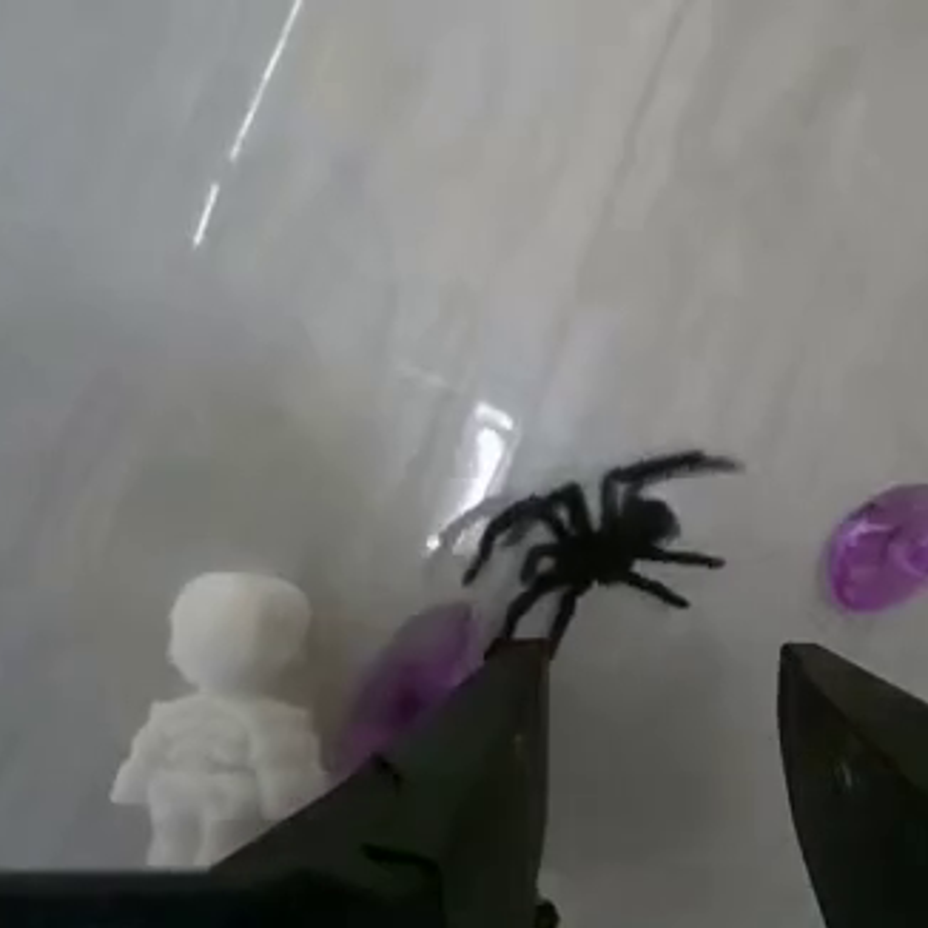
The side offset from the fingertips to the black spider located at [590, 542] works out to 0.9 centimetres left.
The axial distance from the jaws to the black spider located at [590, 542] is 1.0 centimetres.
